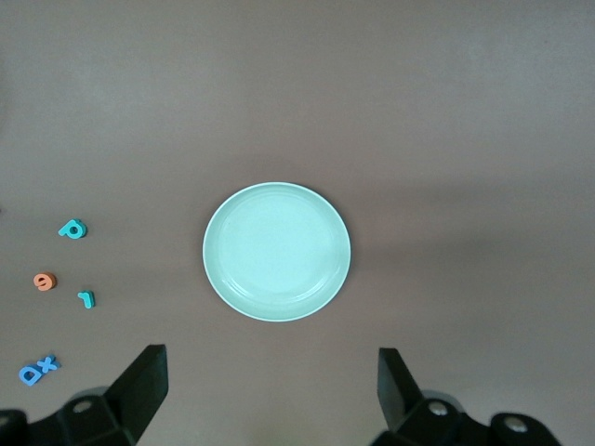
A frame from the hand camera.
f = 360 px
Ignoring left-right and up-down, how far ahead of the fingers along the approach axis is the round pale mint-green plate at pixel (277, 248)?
Around 0.339 metres to go.

